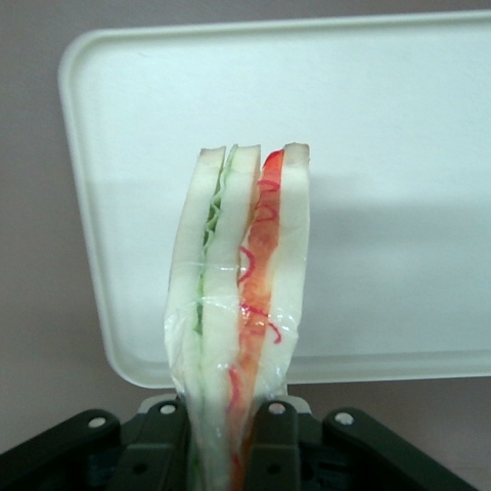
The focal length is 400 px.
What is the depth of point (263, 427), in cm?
10.8
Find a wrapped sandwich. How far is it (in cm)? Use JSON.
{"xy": [240, 307], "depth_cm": 13.4}
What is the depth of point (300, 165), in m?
0.174
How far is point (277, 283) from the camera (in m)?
0.140
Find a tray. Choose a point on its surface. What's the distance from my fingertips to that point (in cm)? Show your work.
Where the fingertips would meet: at (231, 377), depth ≈ 16.3 cm
Tray: at (420, 152), depth ≈ 28.0 cm
Forward = object depth - fingertip depth = 28.0 - 16.3 = 11.7 cm
Right of the fingertips ≈ 12.6 cm
Down from the fingertips ≈ -12.2 cm
Distance = √(forward² + right² + down²) = √(11.7² + 12.6² + (-12.2)²) = 21.1 cm
